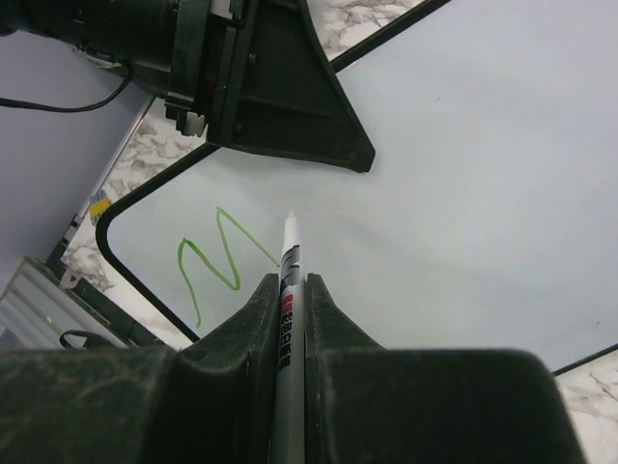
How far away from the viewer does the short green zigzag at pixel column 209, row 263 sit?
The depth is 21.7 centimeters.

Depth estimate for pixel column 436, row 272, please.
23.9 centimeters or so.

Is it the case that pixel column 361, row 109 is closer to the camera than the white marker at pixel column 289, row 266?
Nope

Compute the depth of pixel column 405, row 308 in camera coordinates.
About 25.1 centimeters from the camera.

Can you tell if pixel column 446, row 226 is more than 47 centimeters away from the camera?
Nope

